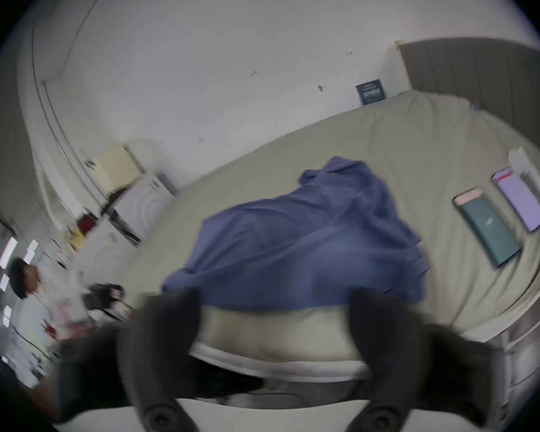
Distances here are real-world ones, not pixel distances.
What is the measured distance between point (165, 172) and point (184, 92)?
0.845 m

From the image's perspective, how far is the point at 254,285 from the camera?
1.096ft

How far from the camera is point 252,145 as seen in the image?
1.269 m

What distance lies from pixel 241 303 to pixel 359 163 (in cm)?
43.7

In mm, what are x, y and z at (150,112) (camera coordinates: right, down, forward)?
(-1061, -895, 1167)

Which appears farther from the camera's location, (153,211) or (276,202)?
(153,211)

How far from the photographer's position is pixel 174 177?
162.3cm

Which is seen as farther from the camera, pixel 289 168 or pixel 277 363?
pixel 289 168

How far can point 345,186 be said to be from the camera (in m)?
0.388

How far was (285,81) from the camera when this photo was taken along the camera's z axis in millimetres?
921

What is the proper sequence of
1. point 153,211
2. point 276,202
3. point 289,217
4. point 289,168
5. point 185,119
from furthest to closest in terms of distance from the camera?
point 153,211 > point 185,119 > point 289,168 > point 276,202 > point 289,217

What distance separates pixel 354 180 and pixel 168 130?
1.549 meters

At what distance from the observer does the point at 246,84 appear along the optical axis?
3.178 feet

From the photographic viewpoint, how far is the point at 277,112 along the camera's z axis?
3.513 feet

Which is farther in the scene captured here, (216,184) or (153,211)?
(153,211)

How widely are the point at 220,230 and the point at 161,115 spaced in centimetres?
134.4

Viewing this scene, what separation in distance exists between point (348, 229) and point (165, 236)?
2.933ft

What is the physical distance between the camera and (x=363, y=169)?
0.398m

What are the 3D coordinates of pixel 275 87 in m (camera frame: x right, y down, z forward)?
(0.033, -0.823, 0.957)

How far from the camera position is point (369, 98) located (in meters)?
0.867

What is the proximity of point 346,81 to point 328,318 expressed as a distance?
1.225 metres

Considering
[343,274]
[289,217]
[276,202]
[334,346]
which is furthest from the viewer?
[276,202]

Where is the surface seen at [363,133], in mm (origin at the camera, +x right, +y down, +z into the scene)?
(340, -296, 545)
